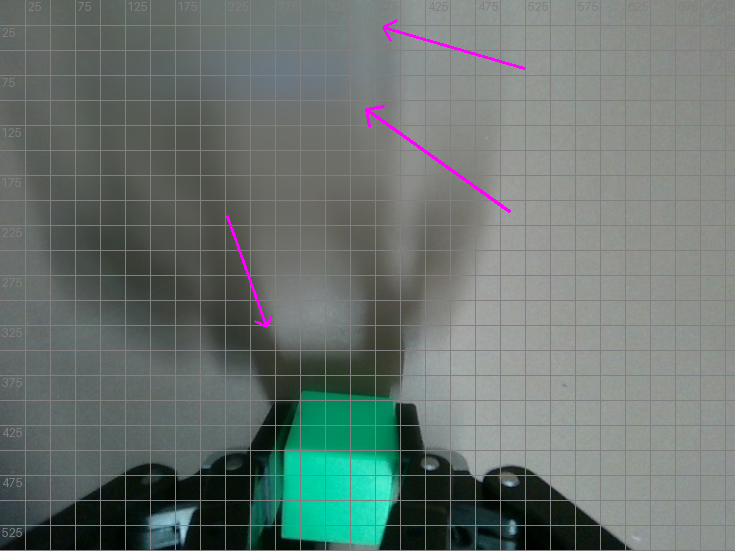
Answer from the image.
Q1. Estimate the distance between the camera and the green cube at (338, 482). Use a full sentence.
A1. The distance from the camera to the green cube at (338, 482) comes out to 5 inches.

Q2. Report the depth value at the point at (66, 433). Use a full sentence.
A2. In this image, the depth of the point at (66, 433) is roughly 6 inches.

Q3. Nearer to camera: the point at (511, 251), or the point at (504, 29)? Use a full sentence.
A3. Of the point at (511, 251) and the point at (504, 29), the camera is closer to the point at (504, 29).

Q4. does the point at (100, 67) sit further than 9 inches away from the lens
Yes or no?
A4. No.

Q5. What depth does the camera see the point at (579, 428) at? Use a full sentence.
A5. The photo places the point at (579, 428) at a depth of 7 inches.

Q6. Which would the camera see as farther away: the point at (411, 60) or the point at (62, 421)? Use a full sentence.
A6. Comparing the point at (411, 60) with the point at (62, 421), the object at greater depth is the point at (62, 421).

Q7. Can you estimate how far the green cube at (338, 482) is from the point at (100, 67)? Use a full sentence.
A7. The point at (100, 67) and the green cube at (338, 482) sit about 5 inches from each other.

